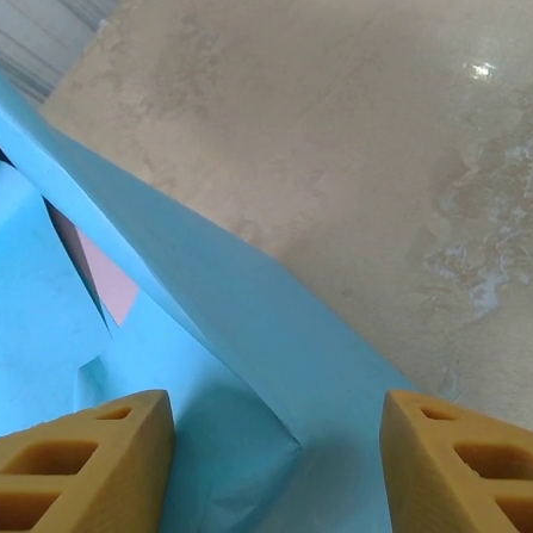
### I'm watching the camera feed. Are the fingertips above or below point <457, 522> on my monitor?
above

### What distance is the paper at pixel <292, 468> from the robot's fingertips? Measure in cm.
1.1 centimetres

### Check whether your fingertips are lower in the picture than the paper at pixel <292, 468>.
no

